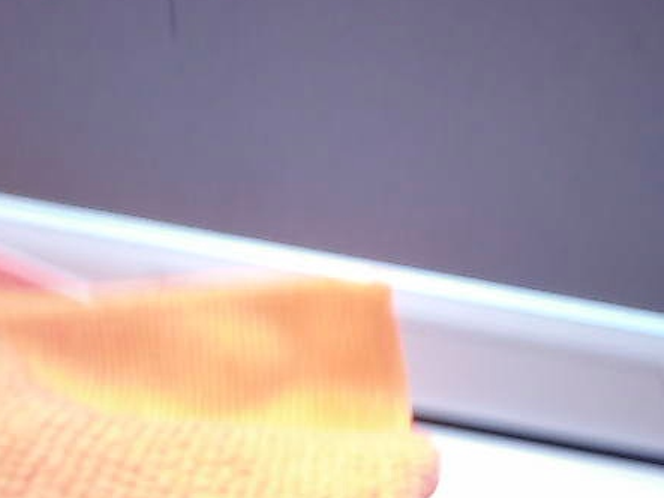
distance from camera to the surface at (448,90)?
41.7 centimetres

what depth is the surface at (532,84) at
40.6 centimetres

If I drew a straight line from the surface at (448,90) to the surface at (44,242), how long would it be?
31.5 centimetres

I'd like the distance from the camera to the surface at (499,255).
49.0 centimetres

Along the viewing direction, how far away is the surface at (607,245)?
47.0 centimetres

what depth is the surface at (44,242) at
52.2 centimetres

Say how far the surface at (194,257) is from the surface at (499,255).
23.0 centimetres

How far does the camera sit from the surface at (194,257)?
52.8 centimetres

